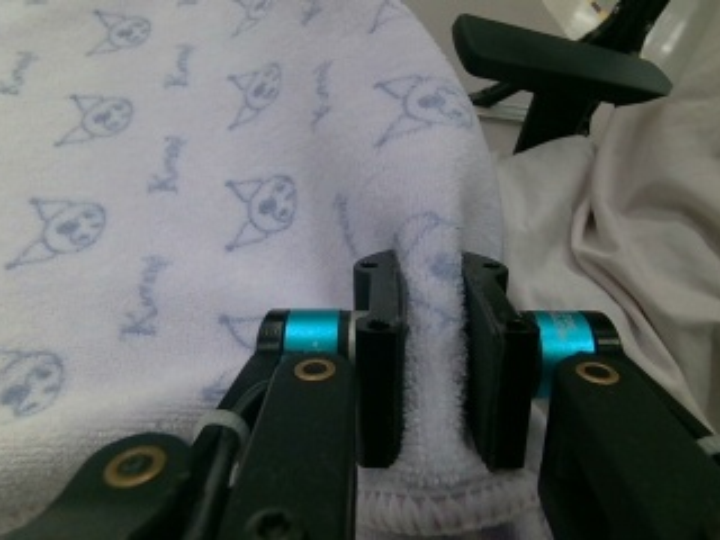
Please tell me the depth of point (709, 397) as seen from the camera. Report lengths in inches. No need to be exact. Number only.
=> 10
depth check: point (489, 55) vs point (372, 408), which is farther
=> point (489, 55)
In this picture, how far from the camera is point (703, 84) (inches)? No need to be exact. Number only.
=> 13
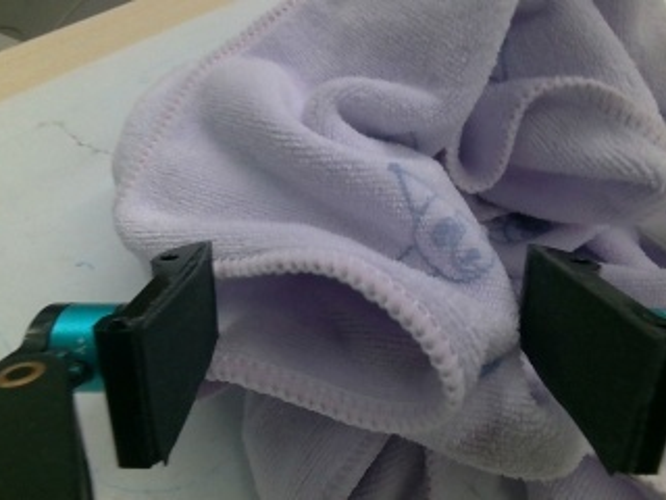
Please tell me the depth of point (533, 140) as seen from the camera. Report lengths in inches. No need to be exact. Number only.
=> 5
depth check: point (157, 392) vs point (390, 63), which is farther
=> point (390, 63)
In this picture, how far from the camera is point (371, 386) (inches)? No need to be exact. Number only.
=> 4
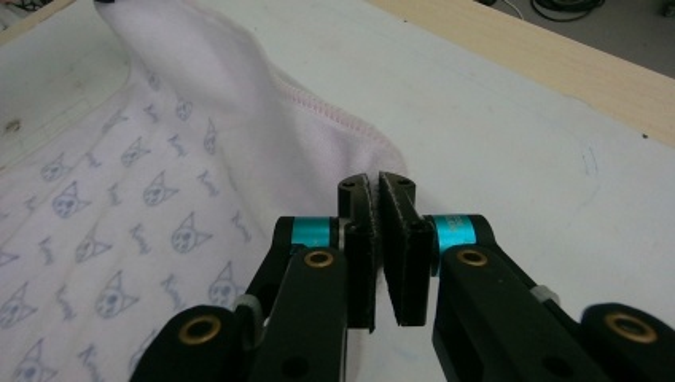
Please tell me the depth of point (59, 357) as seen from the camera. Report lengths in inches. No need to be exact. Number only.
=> 8
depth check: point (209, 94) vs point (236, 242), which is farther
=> point (209, 94)
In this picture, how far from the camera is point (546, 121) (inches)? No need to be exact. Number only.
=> 9
